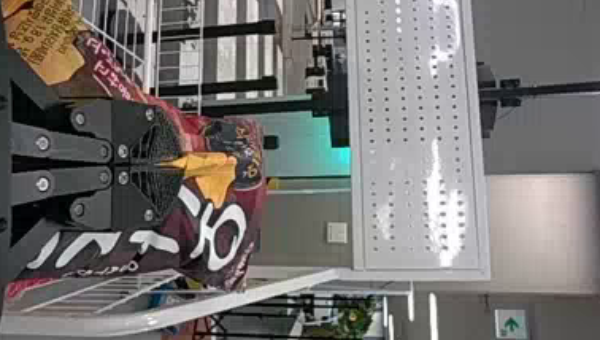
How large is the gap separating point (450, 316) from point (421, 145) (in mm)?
2346

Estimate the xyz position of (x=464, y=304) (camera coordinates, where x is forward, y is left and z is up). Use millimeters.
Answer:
(2404, -1143, -934)

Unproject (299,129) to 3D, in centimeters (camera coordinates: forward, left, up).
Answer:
(206.3, 0.5, 24.4)

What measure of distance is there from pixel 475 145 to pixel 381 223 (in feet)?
0.602

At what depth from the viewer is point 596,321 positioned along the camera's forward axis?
172.5 cm

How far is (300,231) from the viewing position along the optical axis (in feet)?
6.523

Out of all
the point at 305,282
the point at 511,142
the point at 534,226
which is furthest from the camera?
the point at 511,142

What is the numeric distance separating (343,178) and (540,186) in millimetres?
995

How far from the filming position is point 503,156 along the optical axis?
7.822 ft

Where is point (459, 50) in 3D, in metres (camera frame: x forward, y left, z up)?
(0.537, -0.251, 0.189)

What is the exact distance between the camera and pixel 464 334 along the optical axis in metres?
2.391

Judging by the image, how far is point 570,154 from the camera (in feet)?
6.281

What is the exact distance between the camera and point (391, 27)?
0.556 metres

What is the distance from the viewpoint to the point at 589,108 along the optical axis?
179.7 centimetres

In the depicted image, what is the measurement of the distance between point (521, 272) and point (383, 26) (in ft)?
5.479

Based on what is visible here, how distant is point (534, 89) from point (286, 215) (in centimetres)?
133.7

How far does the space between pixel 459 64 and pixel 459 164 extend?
158 mm

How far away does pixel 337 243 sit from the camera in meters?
1.926

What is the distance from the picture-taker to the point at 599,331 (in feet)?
5.564

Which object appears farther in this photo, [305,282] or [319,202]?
[319,202]

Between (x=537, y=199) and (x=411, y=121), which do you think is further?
(x=537, y=199)

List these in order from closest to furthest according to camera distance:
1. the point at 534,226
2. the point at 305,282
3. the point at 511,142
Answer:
the point at 305,282 < the point at 534,226 < the point at 511,142
